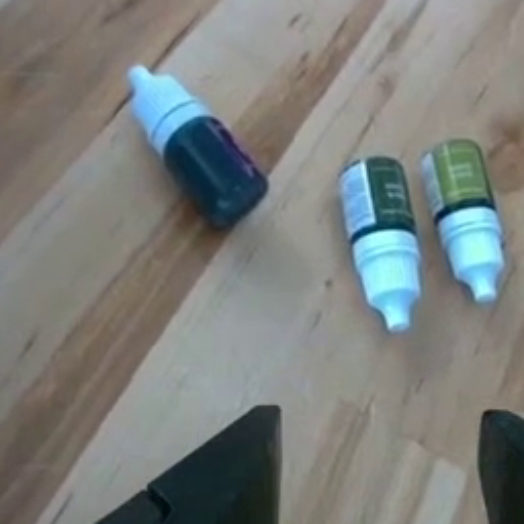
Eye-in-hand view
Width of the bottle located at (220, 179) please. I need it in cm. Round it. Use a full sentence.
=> The bottle located at (220, 179) is approximately 2 cm in width.
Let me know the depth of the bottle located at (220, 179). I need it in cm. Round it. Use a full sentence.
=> The distance between the camera and the bottle located at (220, 179) comes out to 17 cm.
